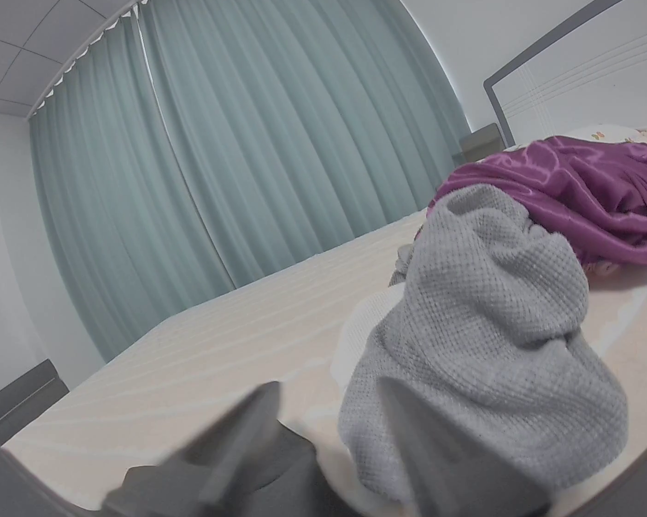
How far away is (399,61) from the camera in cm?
116.3

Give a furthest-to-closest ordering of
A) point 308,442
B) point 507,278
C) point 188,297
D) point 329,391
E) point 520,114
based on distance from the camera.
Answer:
point 188,297, point 520,114, point 329,391, point 308,442, point 507,278

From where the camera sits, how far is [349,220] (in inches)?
52.43

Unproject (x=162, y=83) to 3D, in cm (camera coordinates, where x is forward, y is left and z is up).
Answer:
(117.1, 106.5, 115.9)

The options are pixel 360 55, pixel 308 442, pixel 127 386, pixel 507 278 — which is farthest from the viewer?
pixel 360 55

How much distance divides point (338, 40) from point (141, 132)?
1397mm

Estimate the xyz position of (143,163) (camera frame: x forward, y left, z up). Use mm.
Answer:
(1291, 1194, 632)

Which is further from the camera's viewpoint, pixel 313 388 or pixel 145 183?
pixel 145 183

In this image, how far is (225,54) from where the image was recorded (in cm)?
113.2

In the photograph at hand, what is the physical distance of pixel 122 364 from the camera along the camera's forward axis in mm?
576

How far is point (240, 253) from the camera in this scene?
1.38m

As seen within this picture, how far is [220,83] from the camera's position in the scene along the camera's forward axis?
1.18 m

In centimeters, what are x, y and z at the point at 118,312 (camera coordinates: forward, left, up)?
(153.3, 165.3, -43.1)

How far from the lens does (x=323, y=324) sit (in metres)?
0.33

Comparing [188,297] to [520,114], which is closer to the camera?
[520,114]

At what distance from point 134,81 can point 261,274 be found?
5.550 feet

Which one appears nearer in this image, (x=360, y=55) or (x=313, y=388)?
(x=313, y=388)

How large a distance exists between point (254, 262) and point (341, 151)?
814 mm

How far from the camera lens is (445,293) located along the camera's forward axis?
0.11 metres

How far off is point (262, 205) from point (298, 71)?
2.695 ft

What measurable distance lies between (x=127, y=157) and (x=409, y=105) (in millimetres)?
1870

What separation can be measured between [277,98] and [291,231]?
78.0 centimetres

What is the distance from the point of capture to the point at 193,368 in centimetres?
35.8
